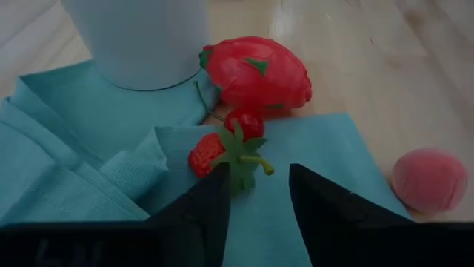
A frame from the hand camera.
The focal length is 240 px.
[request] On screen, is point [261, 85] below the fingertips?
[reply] No.
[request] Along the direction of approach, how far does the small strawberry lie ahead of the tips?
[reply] 2.3 centimeters.
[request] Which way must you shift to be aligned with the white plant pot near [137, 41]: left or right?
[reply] Left.
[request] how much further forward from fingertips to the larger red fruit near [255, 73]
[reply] 4.8 centimeters.
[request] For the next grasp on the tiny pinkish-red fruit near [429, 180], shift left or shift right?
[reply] Right.
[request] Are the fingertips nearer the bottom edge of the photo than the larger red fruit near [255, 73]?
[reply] Yes.
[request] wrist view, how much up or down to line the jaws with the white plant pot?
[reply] Up: 6.0 centimeters.
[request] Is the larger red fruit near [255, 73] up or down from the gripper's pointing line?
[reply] Up.
